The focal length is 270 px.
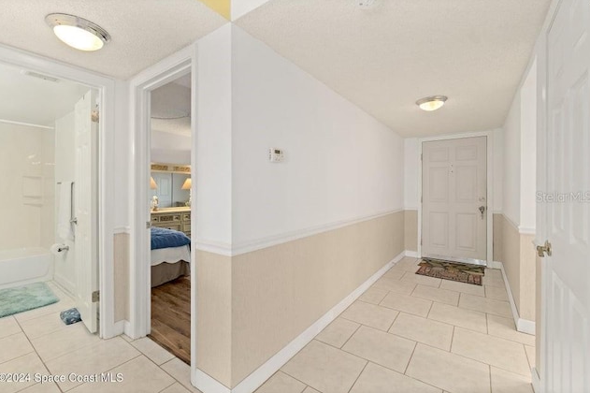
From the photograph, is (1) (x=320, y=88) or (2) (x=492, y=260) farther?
(2) (x=492, y=260)

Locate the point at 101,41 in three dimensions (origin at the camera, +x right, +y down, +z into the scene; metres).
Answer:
(-1.18, -0.94, 1.65)

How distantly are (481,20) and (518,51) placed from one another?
620 mm

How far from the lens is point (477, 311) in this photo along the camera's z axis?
2781 millimetres

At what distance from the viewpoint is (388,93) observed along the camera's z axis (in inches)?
107

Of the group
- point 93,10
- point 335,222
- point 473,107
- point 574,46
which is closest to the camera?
point 574,46

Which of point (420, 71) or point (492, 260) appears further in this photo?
point (492, 260)

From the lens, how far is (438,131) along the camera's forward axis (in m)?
4.44

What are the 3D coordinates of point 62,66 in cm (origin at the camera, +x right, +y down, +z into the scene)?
(-173, -96, 200)

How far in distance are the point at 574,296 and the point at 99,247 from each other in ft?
10.0

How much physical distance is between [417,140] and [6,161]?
21.7ft

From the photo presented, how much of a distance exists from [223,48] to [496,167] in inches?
181

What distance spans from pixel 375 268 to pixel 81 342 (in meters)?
3.20

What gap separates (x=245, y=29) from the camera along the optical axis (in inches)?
64.0

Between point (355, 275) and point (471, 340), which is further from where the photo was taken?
point (355, 275)

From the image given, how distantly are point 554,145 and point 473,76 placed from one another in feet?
4.04

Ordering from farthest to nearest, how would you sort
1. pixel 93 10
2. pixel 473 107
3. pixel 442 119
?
1. pixel 442 119
2. pixel 473 107
3. pixel 93 10

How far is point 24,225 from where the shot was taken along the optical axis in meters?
4.15

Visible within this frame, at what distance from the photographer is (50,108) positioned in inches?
132

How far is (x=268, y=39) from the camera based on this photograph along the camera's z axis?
1741mm

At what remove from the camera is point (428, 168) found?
4.90 meters

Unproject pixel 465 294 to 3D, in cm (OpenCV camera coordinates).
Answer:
(204, 117, 323)

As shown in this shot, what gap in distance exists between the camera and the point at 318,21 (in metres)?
1.54
